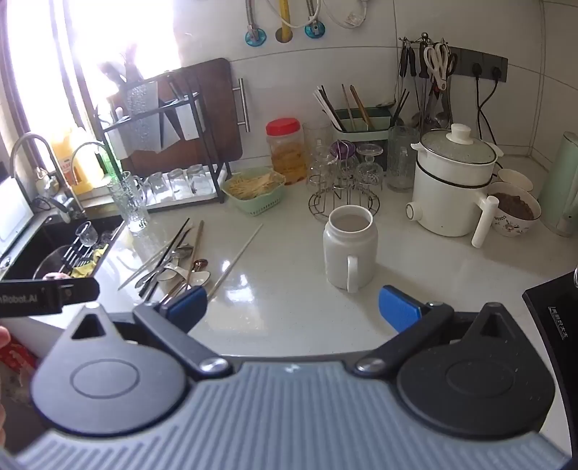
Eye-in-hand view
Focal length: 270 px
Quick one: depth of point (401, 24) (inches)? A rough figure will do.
21 inches or so.
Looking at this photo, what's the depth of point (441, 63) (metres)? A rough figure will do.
It's roughly 0.49 metres from the lens.
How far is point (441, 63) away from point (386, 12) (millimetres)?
Roughly 208 millimetres in a straight line.
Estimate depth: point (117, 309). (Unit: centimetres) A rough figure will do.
Its depth is about 45 centimetres.
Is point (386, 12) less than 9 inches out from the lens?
No.
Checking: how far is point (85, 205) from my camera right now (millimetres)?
The camera is 855 millimetres from point (85, 205).
